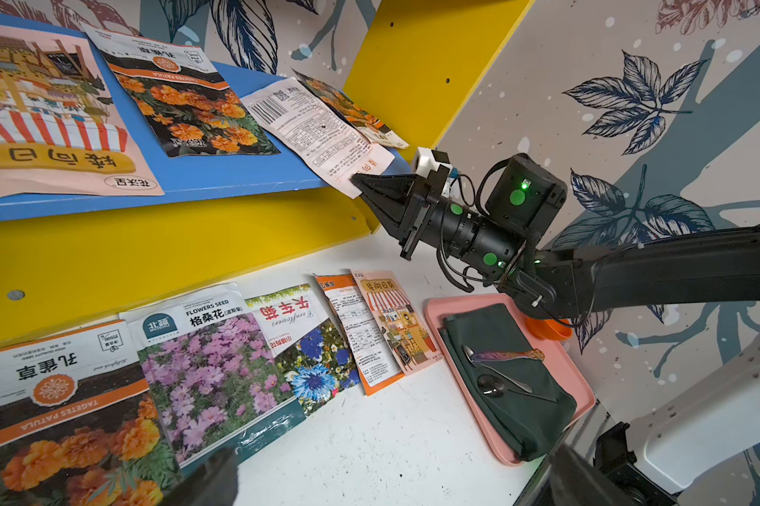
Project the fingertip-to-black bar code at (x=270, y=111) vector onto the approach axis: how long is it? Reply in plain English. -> 37.5 cm from the fingertips.
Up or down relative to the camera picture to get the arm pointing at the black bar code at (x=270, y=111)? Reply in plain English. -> That's a move up.
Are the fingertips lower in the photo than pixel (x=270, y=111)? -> Yes.
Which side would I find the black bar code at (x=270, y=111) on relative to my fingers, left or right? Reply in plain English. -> Pretty sure it's left.
